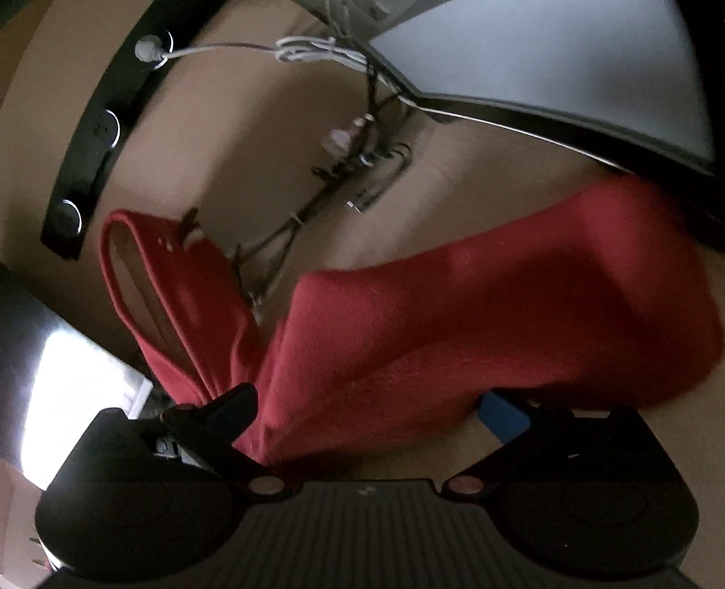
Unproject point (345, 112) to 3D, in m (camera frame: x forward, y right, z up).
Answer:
(0.371, -0.036, 0.247)

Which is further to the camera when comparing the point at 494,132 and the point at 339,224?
the point at 339,224

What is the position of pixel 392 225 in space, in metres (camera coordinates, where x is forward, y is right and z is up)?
(0.285, 0.016, 0.071)

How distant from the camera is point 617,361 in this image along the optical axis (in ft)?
0.303

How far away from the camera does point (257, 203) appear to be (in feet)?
1.367

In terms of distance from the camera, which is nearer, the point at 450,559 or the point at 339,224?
the point at 450,559

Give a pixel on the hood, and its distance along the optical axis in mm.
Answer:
[159,295], 290 mm

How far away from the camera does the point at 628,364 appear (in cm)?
9.1

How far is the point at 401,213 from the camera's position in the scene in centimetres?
28.5

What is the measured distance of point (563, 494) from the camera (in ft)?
0.159

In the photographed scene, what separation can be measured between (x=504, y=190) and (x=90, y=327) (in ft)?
2.125

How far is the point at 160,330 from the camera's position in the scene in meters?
0.319

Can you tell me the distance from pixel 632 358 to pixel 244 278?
445 mm

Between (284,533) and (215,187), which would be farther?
(215,187)

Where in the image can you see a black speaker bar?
[100, 136]

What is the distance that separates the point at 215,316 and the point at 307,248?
0.139m

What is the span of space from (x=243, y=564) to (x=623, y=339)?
0.410ft

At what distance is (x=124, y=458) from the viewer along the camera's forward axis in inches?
2.06

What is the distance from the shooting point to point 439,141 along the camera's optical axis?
11.54 inches
